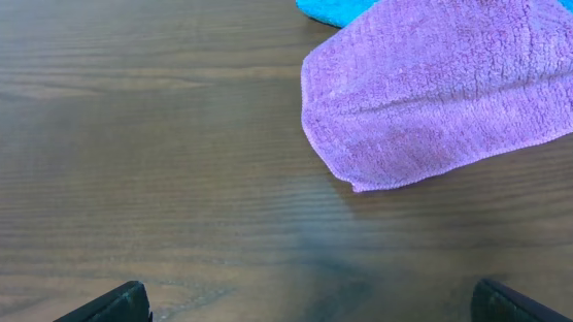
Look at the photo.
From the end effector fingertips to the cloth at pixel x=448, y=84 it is 18.0 cm.
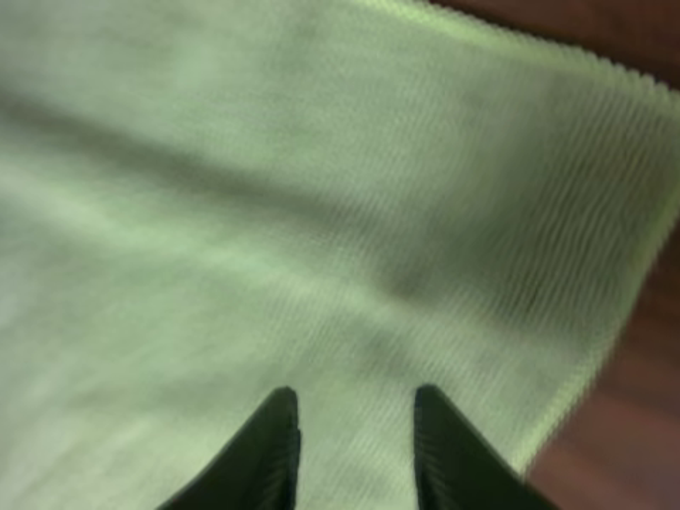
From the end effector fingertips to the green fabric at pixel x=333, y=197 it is 6.5 cm.
